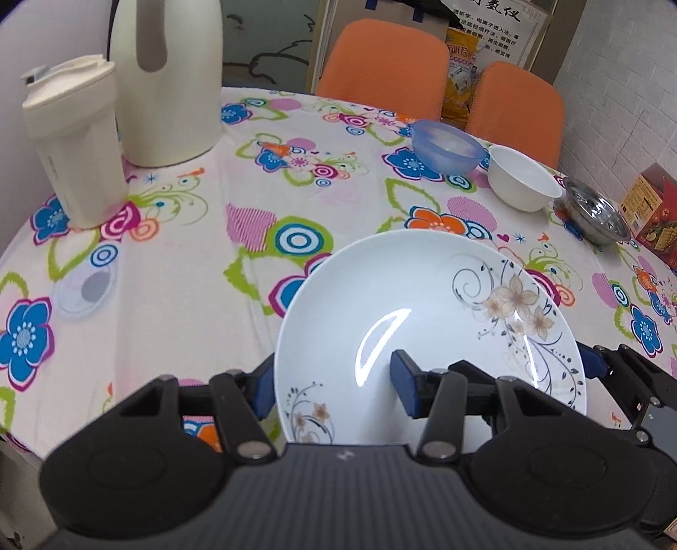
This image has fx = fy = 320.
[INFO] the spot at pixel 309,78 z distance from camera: 47.5in
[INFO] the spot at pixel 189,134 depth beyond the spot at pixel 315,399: 5.5in
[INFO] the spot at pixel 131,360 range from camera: 6.3in
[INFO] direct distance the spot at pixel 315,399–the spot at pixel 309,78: 57.4in
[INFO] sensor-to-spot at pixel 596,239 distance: 13.8in
